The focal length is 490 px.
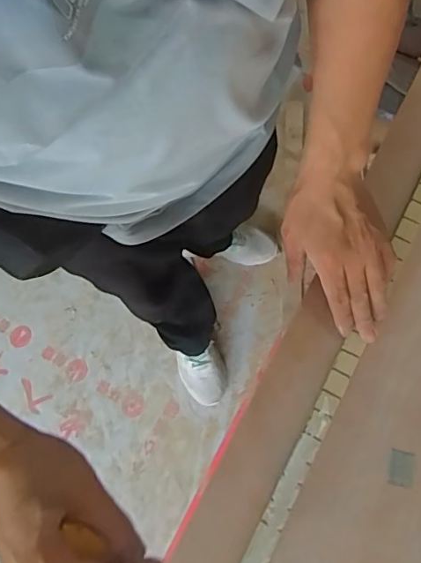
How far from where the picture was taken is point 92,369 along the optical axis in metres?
1.280

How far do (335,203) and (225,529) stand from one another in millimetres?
304

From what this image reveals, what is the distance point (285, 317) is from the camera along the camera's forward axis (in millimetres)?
1256

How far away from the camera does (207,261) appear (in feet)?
4.209

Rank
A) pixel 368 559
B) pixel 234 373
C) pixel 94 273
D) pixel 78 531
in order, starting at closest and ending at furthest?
pixel 78 531 < pixel 368 559 < pixel 94 273 < pixel 234 373

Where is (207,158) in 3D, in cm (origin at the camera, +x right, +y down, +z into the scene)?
(-0.2, -10.6, 40.4)

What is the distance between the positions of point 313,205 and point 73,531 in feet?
0.995

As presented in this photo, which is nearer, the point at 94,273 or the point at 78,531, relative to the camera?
the point at 78,531

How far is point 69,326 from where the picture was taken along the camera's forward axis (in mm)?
1307

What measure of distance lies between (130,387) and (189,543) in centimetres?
81.3

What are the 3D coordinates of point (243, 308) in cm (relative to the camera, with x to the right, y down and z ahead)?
(9.0, 5.9, 128.3)

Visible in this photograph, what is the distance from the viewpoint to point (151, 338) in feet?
4.221

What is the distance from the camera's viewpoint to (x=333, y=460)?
47.8 cm

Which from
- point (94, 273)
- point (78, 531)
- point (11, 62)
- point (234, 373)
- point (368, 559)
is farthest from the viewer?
point (234, 373)

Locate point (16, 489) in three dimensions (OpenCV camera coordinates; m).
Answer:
(-0.124, 0.131, 0.356)

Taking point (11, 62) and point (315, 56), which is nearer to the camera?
point (11, 62)

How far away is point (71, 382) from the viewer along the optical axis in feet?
4.188

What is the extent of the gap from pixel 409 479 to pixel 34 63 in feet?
1.486

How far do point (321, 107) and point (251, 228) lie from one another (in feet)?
2.923

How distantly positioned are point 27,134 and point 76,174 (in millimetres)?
92

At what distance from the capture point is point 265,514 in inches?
18.24

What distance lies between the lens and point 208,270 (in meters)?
1.278
